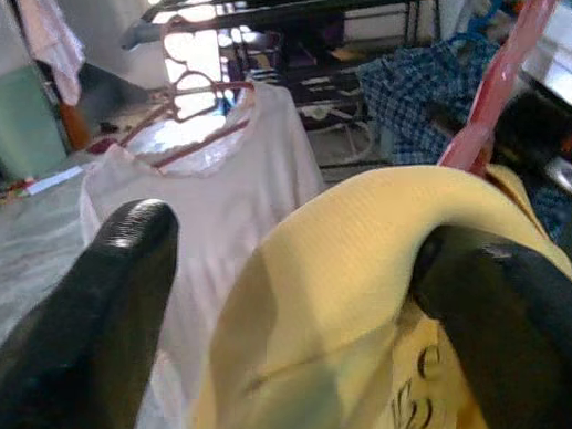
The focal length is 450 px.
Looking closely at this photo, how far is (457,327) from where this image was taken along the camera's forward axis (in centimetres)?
8.7

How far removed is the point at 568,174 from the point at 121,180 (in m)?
0.521

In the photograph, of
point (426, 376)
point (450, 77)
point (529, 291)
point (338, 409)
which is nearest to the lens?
point (529, 291)

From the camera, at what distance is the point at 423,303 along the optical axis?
3.87 inches

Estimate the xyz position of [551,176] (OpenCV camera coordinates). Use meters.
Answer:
(0.124, -0.018, 0.212)

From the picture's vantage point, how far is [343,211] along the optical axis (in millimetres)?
93

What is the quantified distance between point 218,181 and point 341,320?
1.986 ft

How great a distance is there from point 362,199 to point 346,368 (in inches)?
1.34

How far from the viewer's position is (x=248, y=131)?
2.324ft

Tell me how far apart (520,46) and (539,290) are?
0.114 metres

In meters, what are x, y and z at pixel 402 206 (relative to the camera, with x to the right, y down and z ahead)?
(0.023, -0.002, 0.092)

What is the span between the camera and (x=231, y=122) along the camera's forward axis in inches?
28.12

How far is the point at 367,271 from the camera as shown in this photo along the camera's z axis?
0.289ft

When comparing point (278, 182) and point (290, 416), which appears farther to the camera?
point (278, 182)

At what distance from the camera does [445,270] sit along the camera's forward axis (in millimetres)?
90

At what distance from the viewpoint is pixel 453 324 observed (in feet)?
0.291

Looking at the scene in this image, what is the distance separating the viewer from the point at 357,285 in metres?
0.088

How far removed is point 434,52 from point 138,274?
2.214ft

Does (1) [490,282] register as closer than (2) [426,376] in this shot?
Yes

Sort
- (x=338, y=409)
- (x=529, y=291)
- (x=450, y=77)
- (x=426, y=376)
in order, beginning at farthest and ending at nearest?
(x=450, y=77), (x=426, y=376), (x=338, y=409), (x=529, y=291)

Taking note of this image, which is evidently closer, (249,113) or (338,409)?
(338,409)

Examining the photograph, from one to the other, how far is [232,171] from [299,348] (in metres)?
0.623

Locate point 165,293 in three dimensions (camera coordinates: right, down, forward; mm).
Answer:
(-25, 17, 95)
